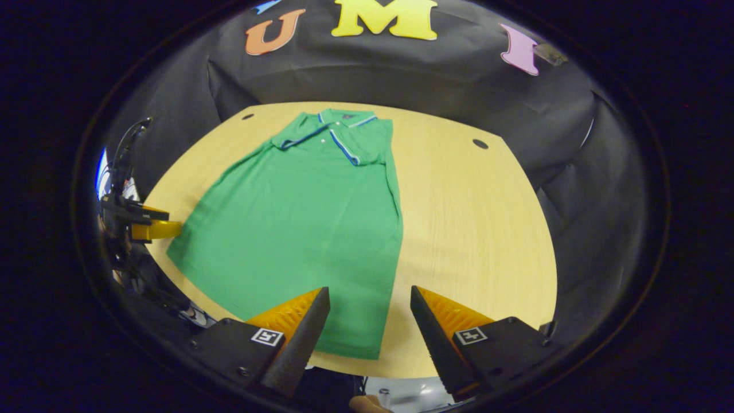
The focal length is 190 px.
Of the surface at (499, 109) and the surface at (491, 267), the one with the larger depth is the surface at (499, 109).
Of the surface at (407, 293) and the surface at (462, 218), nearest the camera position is the surface at (407, 293).
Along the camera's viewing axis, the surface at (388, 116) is 518 mm out.
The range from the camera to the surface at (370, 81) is 488 mm.
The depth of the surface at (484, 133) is 518 mm.
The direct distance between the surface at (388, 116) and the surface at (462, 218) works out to 444 mm.
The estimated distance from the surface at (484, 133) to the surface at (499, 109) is 131 mm.
